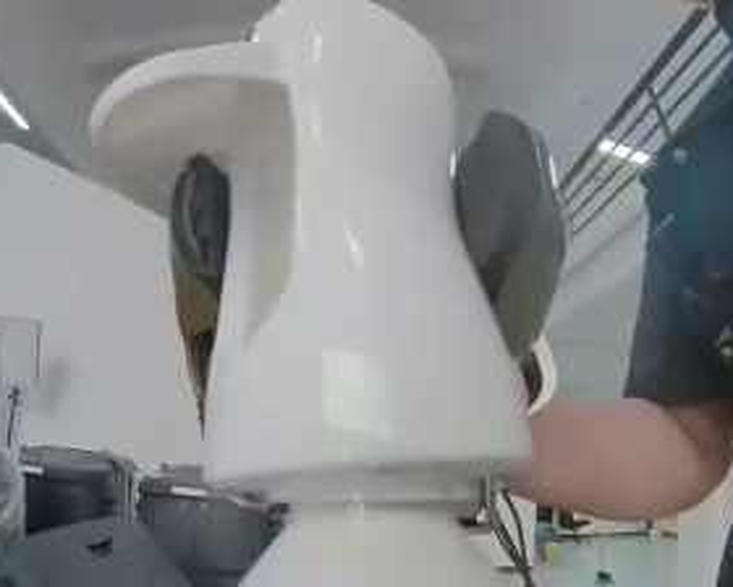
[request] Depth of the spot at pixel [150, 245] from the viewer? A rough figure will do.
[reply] 3.3 meters
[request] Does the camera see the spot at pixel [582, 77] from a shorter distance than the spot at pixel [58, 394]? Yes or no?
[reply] no
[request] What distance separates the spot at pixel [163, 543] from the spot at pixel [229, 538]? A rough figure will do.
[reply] 0.3 meters
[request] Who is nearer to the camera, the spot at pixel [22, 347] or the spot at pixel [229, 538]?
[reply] the spot at pixel [229, 538]
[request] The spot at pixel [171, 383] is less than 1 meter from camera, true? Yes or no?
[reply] no
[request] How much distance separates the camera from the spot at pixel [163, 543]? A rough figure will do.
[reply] 1.5 meters
